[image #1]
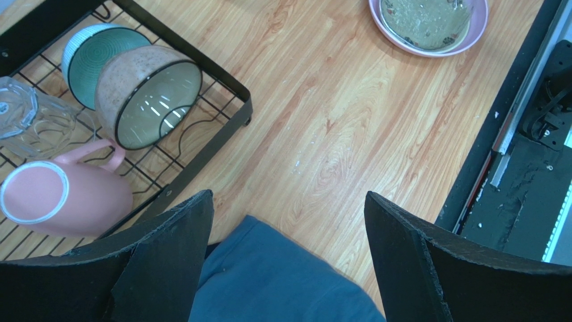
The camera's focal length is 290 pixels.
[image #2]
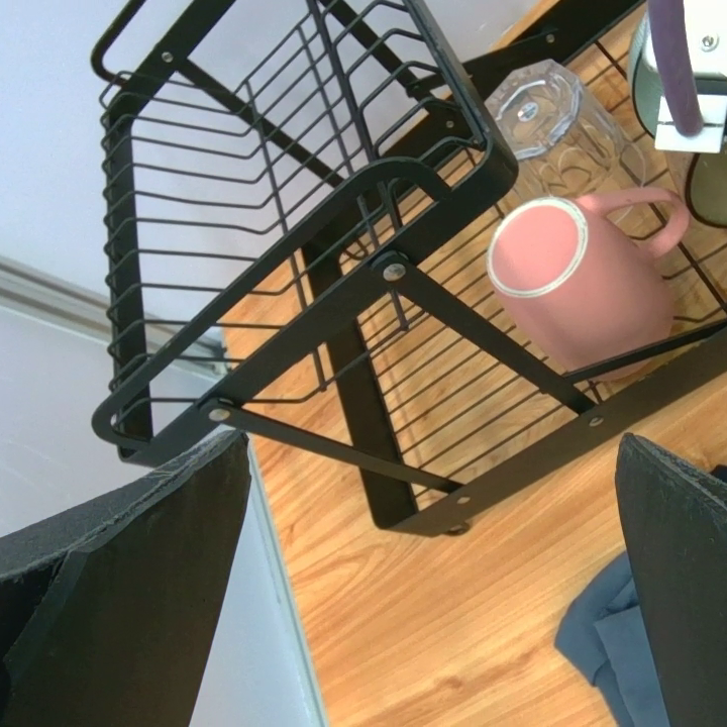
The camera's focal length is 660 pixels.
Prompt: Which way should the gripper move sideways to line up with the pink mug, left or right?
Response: Right

